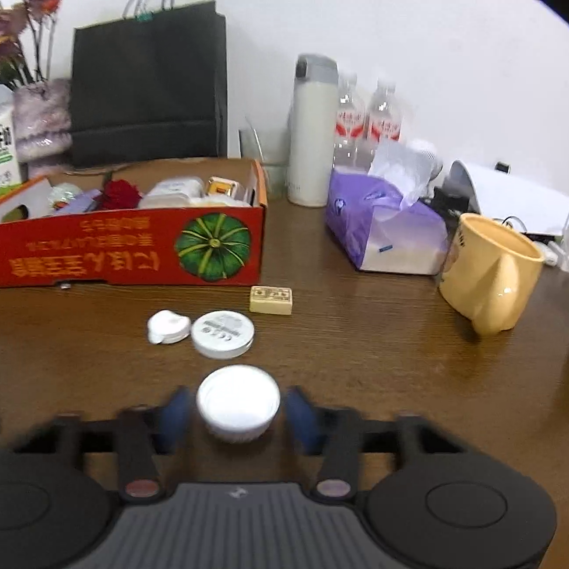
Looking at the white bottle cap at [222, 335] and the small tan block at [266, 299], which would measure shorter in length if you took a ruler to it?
the small tan block
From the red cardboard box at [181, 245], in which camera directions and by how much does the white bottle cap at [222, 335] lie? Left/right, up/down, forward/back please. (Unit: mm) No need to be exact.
35 mm right, 68 mm down and 39 mm back
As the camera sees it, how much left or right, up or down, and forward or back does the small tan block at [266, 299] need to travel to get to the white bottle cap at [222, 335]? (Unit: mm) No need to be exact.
31 mm left, 25 mm down and 29 mm back
